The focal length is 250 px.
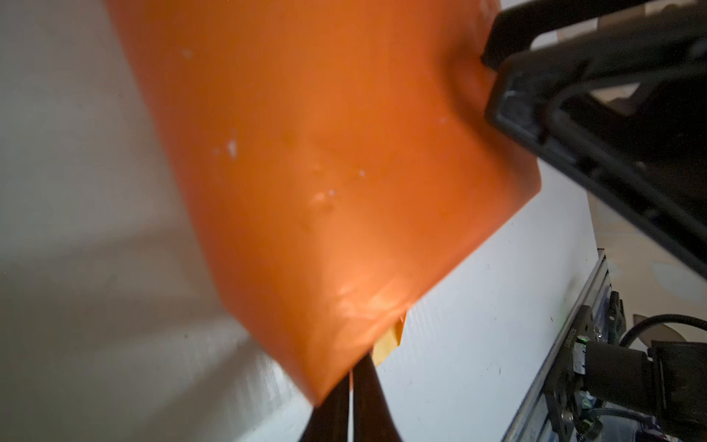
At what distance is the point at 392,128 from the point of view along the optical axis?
6.3cm

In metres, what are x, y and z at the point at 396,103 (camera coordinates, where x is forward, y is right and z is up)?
(0.063, 0.011, 0.028)

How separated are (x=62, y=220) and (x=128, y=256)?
1.9 centimetres

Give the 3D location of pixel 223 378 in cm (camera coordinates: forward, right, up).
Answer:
(10.1, -5.3, -6.1)

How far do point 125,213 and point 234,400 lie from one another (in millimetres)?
80

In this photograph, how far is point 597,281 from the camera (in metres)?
0.46

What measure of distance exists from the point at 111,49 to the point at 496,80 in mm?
121

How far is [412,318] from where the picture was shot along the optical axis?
0.17 meters

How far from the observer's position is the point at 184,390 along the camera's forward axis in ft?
0.31

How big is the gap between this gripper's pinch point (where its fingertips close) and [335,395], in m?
0.03

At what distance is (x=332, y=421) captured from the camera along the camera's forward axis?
0.198 ft

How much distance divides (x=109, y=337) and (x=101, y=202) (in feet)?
0.14

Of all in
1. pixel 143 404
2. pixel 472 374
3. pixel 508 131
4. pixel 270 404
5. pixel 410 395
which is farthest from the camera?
pixel 472 374

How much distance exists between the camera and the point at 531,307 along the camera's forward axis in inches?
11.05

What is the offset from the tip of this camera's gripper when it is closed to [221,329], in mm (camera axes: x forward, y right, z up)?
(8, -54, 9)

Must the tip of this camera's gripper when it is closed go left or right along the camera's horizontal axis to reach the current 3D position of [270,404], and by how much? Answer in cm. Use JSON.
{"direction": "left", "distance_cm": 3.6}

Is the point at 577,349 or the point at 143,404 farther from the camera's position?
the point at 577,349

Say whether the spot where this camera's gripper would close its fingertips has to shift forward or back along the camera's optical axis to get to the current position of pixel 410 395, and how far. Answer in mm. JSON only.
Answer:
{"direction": "forward", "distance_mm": 67}

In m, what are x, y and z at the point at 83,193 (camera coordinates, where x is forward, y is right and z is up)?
(0.078, -0.085, 0.008)

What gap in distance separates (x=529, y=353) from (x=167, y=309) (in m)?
0.33

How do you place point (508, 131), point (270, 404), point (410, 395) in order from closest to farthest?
point (508, 131) → point (270, 404) → point (410, 395)

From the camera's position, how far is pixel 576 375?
1.038 ft

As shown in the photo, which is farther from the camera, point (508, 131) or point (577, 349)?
point (577, 349)

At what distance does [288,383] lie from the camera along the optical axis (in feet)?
0.38

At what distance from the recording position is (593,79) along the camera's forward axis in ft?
0.18

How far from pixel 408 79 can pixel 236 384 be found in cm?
12.5

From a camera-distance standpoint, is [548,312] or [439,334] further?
[548,312]
